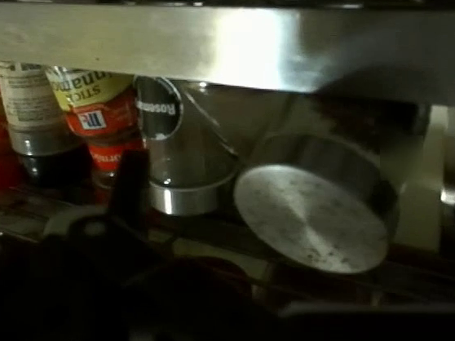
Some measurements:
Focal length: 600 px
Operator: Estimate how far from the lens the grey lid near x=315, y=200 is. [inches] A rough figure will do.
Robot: About 7 inches.
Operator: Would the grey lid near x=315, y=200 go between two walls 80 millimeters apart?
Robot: Yes.
